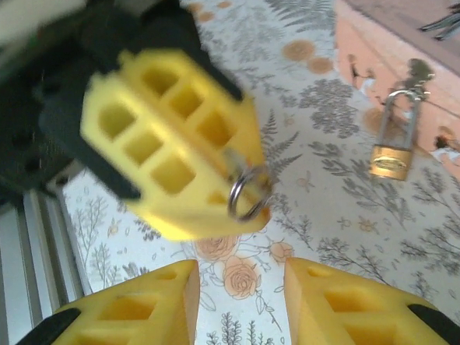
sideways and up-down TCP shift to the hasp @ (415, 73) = Right 13.4 cm and up 3.3 cm
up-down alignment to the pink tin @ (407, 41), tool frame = Up 5.5 cm
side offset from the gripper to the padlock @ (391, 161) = Right 12.6 cm
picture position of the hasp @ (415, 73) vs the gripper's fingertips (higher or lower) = Higher
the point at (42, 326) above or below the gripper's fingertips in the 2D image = Below
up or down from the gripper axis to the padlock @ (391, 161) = Down
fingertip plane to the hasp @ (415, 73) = 16.3 cm
